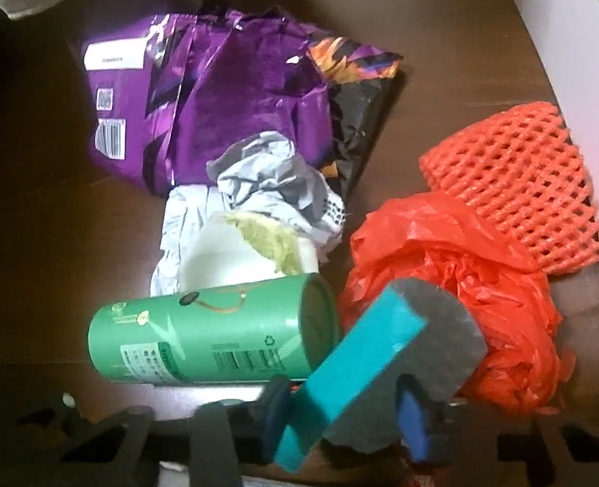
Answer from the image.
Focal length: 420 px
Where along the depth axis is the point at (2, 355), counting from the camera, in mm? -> Depth: 298 millimetres.
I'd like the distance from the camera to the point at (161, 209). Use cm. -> Depth: 29.2 centimetres.
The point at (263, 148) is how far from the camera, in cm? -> Its depth is about 23.0 centimetres.
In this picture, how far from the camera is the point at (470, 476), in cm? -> The depth is 5.9 centimetres.
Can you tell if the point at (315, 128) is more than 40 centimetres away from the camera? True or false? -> False
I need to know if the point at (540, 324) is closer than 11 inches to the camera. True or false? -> True
